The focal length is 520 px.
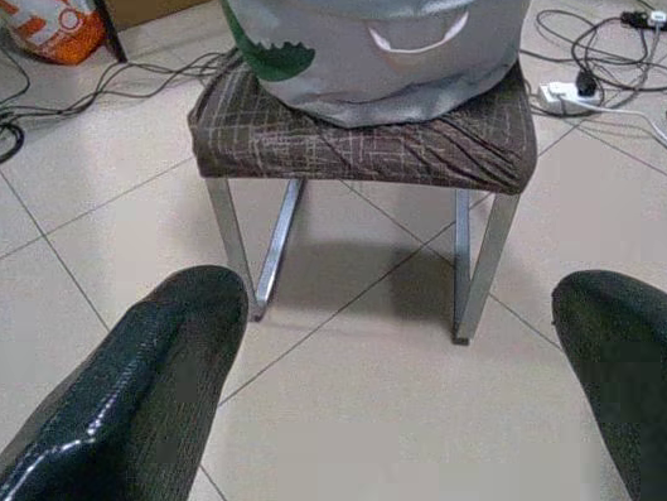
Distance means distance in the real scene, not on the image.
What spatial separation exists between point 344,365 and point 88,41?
1142 millimetres

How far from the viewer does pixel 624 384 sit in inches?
3.09

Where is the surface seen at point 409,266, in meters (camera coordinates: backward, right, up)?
(-0.963, 0.144, -0.031)

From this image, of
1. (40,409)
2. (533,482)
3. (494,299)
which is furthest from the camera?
(494,299)

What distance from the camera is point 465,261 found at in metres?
0.948

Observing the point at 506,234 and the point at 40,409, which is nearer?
the point at 40,409

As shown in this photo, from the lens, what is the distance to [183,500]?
0.081 metres

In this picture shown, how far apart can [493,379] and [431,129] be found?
45.7 cm

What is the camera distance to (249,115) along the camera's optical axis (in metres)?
0.598

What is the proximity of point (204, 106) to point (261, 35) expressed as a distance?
0.416 feet

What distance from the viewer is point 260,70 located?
0.572m

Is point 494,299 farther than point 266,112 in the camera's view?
Yes

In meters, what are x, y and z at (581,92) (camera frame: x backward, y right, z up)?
(-1.224, 0.615, 0.390)

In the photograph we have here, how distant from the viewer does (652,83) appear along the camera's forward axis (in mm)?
1301

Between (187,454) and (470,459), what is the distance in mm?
764

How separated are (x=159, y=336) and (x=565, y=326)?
7.4cm

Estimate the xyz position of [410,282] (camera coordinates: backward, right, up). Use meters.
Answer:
(-0.941, 0.143, -0.059)

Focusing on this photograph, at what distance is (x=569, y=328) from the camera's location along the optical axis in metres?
0.097

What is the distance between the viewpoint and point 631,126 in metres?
1.196

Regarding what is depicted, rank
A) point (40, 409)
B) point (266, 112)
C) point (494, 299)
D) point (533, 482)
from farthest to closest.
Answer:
point (494, 299), point (533, 482), point (266, 112), point (40, 409)

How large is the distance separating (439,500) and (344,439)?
15.9 cm

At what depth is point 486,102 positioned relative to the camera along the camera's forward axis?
592mm

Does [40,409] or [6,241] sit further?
[6,241]
